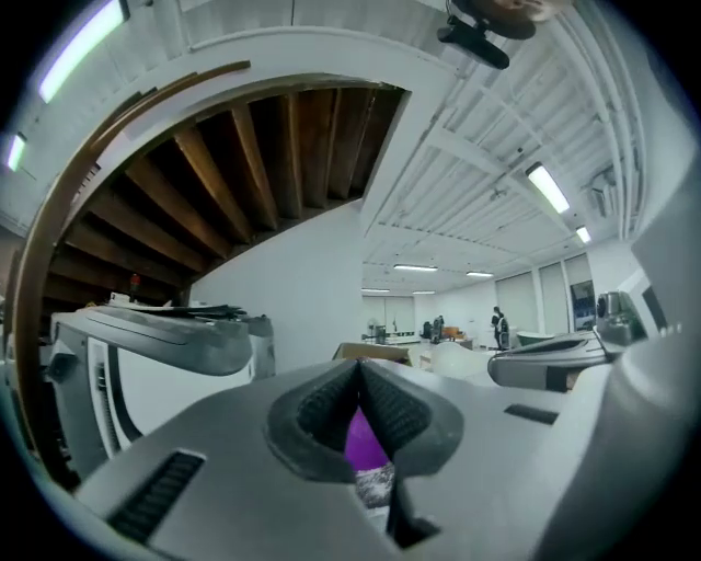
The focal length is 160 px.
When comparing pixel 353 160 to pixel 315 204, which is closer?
pixel 353 160

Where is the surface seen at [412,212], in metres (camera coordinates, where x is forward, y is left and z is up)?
(2.272, -0.852, 0.972)

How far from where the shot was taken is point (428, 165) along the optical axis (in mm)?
1474

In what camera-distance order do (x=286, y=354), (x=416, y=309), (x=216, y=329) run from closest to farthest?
1. (x=216, y=329)
2. (x=286, y=354)
3. (x=416, y=309)

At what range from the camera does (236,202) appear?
1.021 meters

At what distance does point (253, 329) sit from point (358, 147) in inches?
59.59

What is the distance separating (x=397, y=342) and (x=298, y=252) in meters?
4.901

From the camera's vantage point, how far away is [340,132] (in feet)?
3.226

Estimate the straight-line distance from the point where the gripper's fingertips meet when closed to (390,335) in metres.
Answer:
5.692

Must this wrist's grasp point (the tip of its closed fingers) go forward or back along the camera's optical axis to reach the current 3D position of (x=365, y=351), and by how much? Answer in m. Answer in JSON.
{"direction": "forward", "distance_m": 0.981}

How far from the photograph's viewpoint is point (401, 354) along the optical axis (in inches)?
46.01

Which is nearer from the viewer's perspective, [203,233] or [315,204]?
[203,233]

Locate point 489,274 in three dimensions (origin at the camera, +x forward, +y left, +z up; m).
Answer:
(4.118, -3.984, 0.102)

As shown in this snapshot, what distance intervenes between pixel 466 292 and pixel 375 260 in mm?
3515

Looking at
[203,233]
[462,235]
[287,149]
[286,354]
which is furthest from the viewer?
[462,235]

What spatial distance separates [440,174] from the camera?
5.144 ft

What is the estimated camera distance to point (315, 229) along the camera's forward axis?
5.492ft

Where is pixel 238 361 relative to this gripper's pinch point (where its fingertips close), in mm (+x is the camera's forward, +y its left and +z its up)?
(260, 325, -174)

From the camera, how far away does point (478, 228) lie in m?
2.520

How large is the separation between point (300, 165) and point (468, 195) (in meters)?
2.070

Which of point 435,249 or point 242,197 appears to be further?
point 435,249

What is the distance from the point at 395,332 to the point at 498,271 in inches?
150.18

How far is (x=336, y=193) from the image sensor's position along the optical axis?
5.480 ft

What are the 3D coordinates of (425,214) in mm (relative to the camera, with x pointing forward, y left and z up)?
(2300, -1072, 964)

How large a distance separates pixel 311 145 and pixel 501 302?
6227mm

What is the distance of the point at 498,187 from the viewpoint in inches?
49.89

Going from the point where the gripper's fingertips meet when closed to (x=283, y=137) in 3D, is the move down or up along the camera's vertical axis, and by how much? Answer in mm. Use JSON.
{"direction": "up", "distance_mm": 869}
